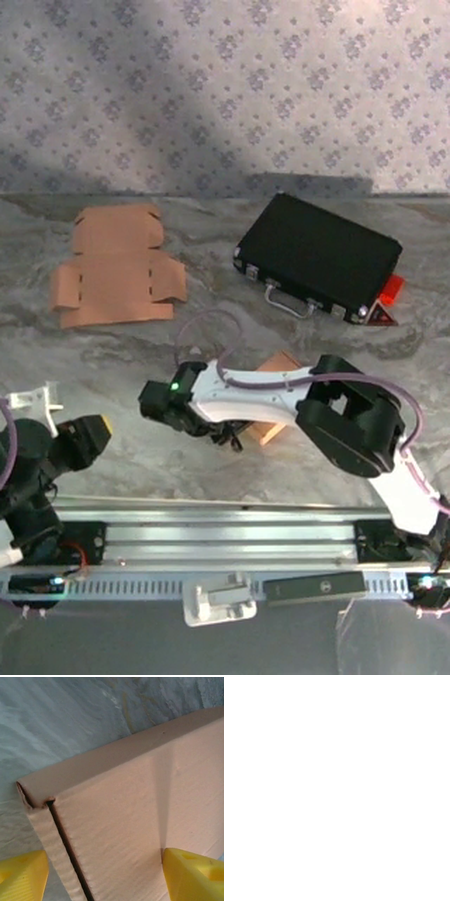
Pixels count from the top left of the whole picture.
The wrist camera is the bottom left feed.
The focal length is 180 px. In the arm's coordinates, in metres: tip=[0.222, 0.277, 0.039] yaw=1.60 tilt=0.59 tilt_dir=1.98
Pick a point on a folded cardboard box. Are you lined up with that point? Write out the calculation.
Folded cardboard box: pixel (140, 808)
Going straight down, the gripper lands at: (105, 858)
Offset right in the image ≈ 0.011 m
Offset up in the image ≈ 0.029 m
Image right, in the arm's axes = (cos(yaw), sin(yaw)) = (cos(1.60), sin(1.60)) = (-0.029, 1.000)
Image up, in the arm's axes = (-sin(yaw), cos(yaw)) = (-1.000, -0.029)
Move = offset right × image right + offset up × image up = 0.011 × (-0.029, 1.000) + 0.029 × (-1.000, -0.029) = (-0.029, 0.010) m
Target = tip + move = (0.222, 0.277) + (-0.029, 0.010) = (0.193, 0.287) m
Length of the move = √((-0.029)² + 0.010²) = 0.031 m
Lined up (within 0.02 m)? 0.031 ≥ 0.02, so no
